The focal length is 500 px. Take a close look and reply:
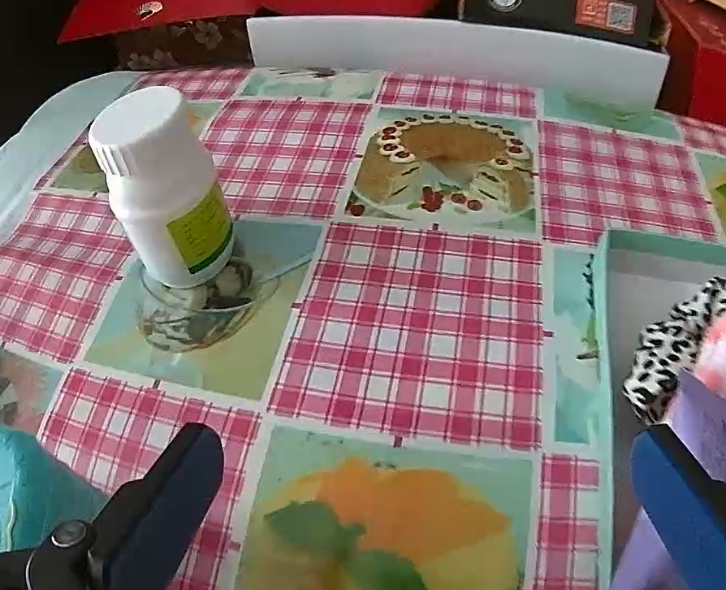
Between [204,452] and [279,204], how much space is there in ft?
0.739

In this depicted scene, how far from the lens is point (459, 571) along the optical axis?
17.0cm

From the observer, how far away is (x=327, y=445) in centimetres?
20.9

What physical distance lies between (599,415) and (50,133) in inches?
19.37

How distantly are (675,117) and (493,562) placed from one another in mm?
374

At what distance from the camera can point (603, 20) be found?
0.361 meters

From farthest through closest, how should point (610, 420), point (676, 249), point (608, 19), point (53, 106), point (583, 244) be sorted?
point (53, 106), point (608, 19), point (583, 244), point (676, 249), point (610, 420)

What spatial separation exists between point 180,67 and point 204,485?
26.75 inches

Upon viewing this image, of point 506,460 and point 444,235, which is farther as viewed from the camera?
point 444,235

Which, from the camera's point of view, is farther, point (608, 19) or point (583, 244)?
point (608, 19)

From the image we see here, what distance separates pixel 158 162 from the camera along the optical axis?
20.7cm

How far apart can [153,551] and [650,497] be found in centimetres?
10.1

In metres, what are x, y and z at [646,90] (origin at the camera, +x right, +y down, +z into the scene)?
(0.257, -0.190, 0.378)

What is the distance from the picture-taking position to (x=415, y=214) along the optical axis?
289 mm

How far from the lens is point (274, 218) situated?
300mm

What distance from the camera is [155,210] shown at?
222 mm

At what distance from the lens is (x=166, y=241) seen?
237 millimetres

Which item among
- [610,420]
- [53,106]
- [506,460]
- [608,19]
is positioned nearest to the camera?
[610,420]

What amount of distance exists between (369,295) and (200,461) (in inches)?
6.58

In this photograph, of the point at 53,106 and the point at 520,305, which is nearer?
the point at 520,305

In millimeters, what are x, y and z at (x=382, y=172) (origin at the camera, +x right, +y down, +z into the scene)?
(12, -79, 316)

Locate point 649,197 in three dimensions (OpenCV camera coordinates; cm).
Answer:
(18.7, -6.5, 28.6)

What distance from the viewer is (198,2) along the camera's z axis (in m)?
0.463
